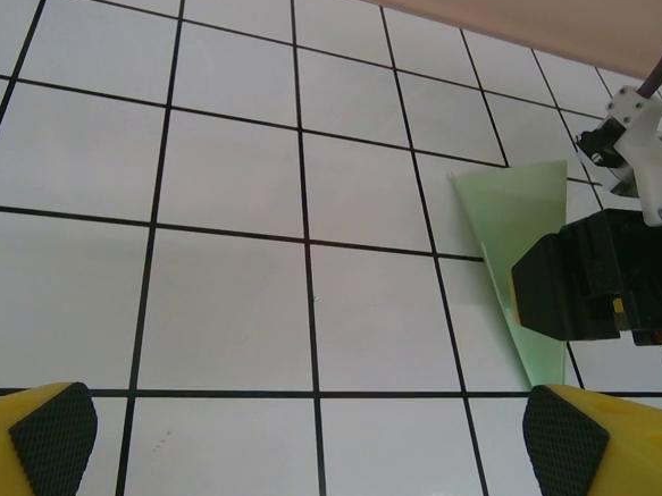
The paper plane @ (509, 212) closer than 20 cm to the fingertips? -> No.
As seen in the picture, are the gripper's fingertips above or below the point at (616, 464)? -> Above.
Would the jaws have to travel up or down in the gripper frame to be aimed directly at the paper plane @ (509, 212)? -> Down.
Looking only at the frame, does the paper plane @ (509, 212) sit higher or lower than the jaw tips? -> Higher.
